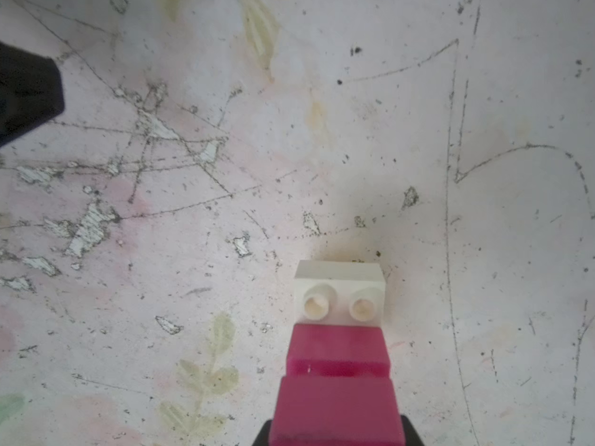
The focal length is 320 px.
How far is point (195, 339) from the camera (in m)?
0.181
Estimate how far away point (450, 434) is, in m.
0.198
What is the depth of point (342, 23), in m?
0.137
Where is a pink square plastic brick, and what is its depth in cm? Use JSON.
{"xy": [327, 349], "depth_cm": 9.9}
